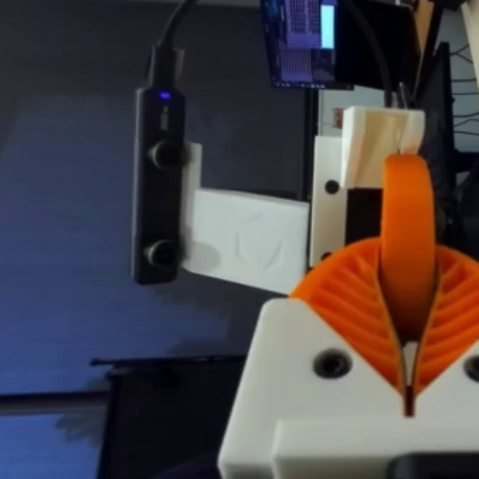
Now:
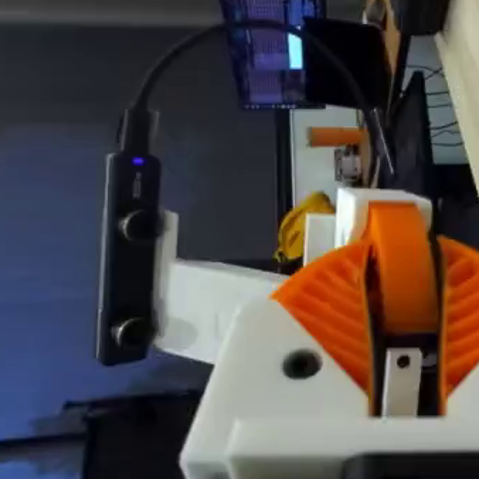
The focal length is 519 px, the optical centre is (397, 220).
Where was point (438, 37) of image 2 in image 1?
[465, 6]
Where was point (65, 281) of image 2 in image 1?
[97, 245]
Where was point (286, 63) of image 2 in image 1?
[318, 42]
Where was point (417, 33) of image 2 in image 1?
[446, 6]
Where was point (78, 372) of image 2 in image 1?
[105, 332]
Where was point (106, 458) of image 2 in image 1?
[128, 414]
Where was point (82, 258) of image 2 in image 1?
[114, 225]
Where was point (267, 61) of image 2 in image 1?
[299, 40]
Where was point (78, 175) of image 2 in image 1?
[114, 145]
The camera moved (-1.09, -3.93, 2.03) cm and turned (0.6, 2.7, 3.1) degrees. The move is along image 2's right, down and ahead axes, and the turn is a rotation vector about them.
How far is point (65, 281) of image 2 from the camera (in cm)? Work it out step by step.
Same point in image 1: (97, 245)
Lens distortion: small
Corrected for the turn = (97, 245) rotated by (-0.6, -2.7, -3.1) degrees = (65, 269)
Disparity in y = 269 − 281 = -12 px
Pixels from centre = 269 − 220 = 49 px
Depth = (focal length × move down − pixels from centre × move ahead) ÷ disparity = (519 × (-3.93) − 49 × 2.03) ÷ (-12) = (-2039.67 − 99.47) ÷ (-12) = -2139.14 ÷ (-12) = 178.3 cm
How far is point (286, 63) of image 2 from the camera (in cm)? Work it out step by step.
Same point in image 1: (318, 42)
Lens distortion: small
Corrected for the turn = (318, 42) rotated by (-0.6, -2.7, -3.1) degrees = (284, 52)
Disparity in y = 52 − 63 = -11 px
Pixels from centre = 52 − 220 = -168 px
Depth = (focal length × move down − pixels from centre × move ahead) ÷ disparity = (519 × (-3.93) − (-168) × 2.03) ÷ (-11) = (-2039.67 − (-341.04)) ÷ (-11) = -1698.63 ÷ (-11) = 154.4 cm
